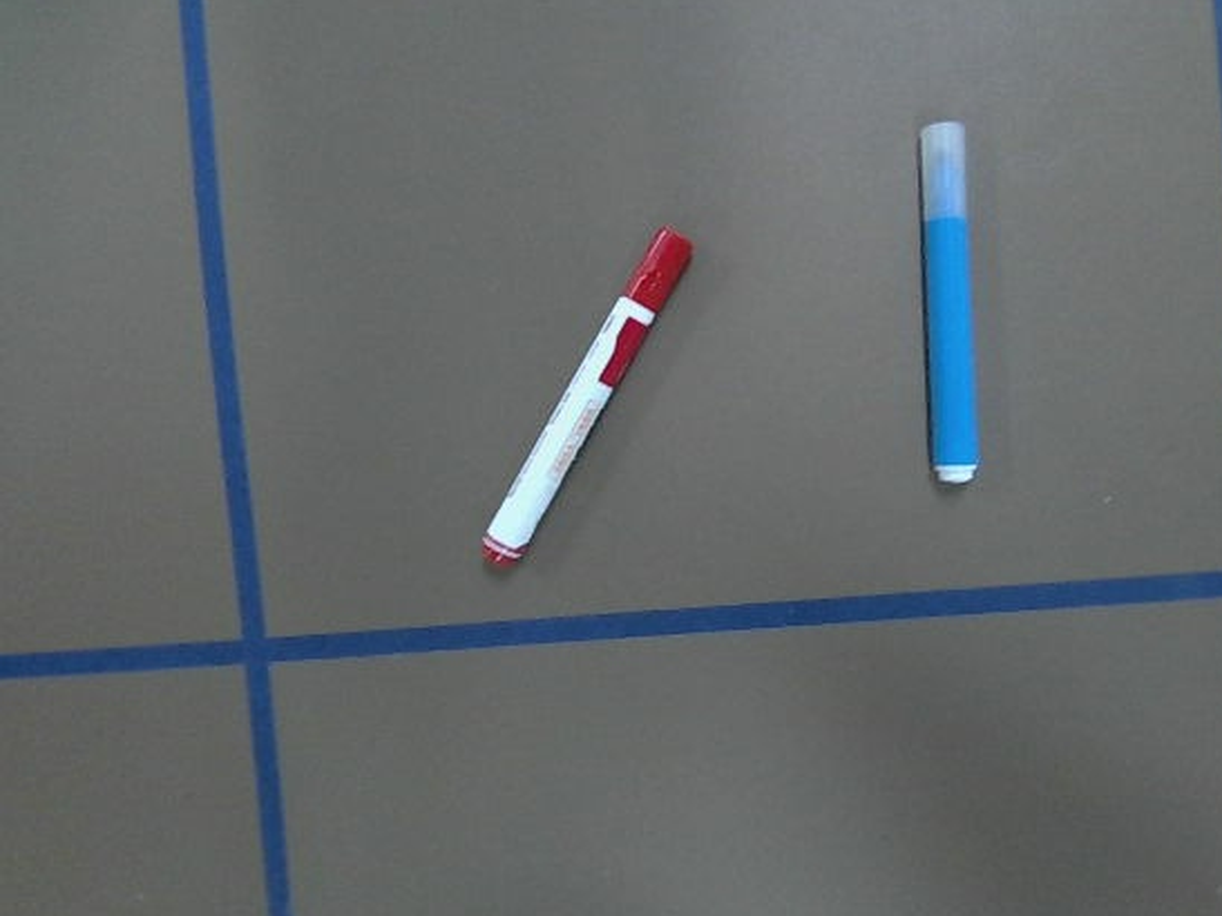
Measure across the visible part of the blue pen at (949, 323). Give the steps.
Actual size ≈ 13.1 cm
Edge pixels: (942, 124), (955, 481)
Size in pixels = √((955 - 942)² + (481 - 124)²) = 357 px
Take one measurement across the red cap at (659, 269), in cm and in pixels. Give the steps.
Actual size ≈ 2.9 cm
Edge pixels: (641, 302), (679, 236)
Size in pixels = √((679 - 641)² + (302 - 236)²) = 76 px
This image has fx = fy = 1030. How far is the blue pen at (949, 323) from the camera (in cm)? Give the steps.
Depth = focal length × actual size / size in pixels = 1030 × 13.1 / 357 = 37.8 cm
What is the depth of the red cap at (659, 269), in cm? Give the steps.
Depth = focal length × actual size / size in pixels = 1030 × 2.9 / 76 = 39.3 cm
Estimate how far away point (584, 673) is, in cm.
40.0
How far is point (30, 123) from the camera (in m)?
0.420
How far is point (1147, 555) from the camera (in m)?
0.382
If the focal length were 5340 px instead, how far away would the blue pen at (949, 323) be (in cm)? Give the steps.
Depth = focal length × actual size / size in pixels = 5340 × 13.1 / 357 = 195.9 cm
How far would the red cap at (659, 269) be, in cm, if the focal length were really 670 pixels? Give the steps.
Depth = focal length × actual size / size in pixels = 670 × 2.9 / 76 = 25.6 cm
